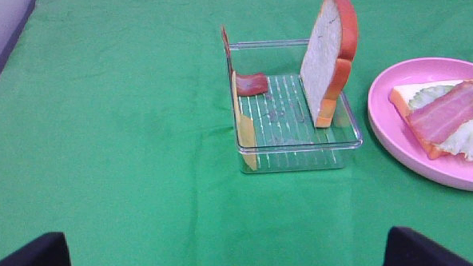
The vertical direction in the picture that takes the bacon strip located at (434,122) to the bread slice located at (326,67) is up.
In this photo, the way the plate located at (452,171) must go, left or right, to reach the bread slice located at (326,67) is left.
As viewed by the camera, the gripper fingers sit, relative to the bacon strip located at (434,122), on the left.
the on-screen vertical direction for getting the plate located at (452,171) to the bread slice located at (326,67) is up
